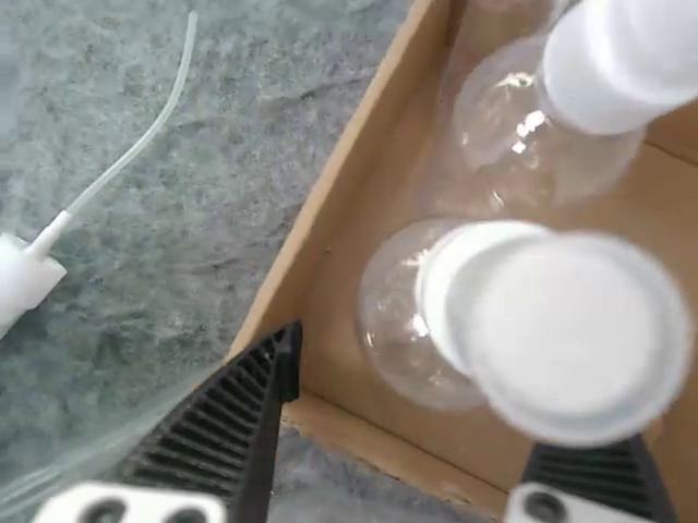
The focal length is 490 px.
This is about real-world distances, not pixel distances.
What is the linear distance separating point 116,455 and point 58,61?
16.1 centimetres

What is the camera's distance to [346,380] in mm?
187

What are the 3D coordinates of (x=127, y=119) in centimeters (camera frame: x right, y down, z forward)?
(-9.5, -5.9, 20.2)

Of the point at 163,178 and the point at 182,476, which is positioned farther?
the point at 163,178

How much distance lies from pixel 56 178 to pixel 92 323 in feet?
0.198

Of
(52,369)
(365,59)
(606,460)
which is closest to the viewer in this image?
(606,460)

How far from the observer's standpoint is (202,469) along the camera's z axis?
84 mm

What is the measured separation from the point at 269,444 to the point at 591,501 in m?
0.061

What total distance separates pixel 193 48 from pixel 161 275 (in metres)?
0.099

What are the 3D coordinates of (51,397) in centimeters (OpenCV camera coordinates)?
(-10.9, 4.8, 17.5)

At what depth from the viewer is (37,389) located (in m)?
0.176

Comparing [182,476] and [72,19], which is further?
[72,19]

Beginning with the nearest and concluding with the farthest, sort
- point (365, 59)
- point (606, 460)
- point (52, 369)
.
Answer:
point (606, 460) → point (52, 369) → point (365, 59)

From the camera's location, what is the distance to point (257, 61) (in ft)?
0.696

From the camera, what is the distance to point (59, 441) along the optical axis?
17.1cm

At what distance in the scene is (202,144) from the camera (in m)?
0.202

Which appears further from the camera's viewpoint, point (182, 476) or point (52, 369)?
point (52, 369)

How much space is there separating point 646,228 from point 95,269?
0.220m

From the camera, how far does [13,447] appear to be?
0.170 m

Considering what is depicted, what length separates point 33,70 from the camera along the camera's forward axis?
0.669ft

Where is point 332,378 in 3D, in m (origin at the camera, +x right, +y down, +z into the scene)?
(-0.010, 0.044, 0.187)

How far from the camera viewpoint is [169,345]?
0.598ft

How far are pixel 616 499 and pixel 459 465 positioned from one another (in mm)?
119
